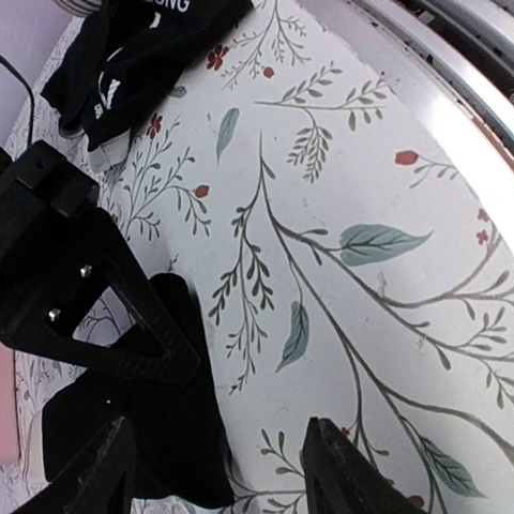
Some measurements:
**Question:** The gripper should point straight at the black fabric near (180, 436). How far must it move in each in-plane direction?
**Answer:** Left by 1.8 centimetres / down by 5.5 centimetres

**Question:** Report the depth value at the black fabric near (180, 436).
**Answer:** 15.3 centimetres

